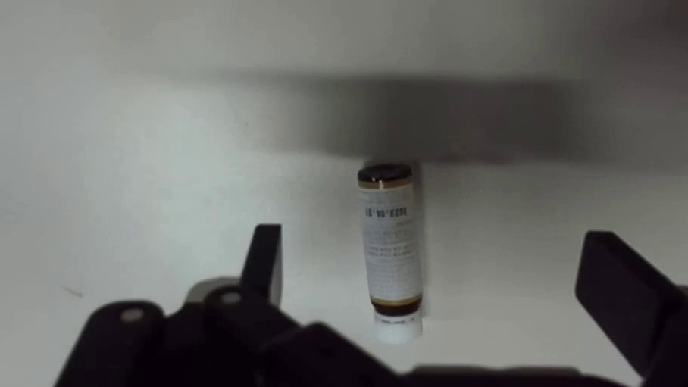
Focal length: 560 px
Can you tell how far the surface at x=139, y=310 is from the camera in inches? Answer: 4.2
Not the pixel distance, the real one: how far is the surface at x=658, y=144 from the bottle at pixel x=391, y=243 in inches? Answer: 5.0
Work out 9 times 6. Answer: 54
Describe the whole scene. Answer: A small brown bottle with a pale printed label and a white cap lies on a plain, light-coloured surface. Dark gripper parts reach in from the lower left and right, and a broad shadow falls across the surface above the bottle.
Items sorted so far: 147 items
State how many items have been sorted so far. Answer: 147 items
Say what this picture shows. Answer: A small labelled bottle with a white cap lies on a pale surface between the dark fingers of a gripper.
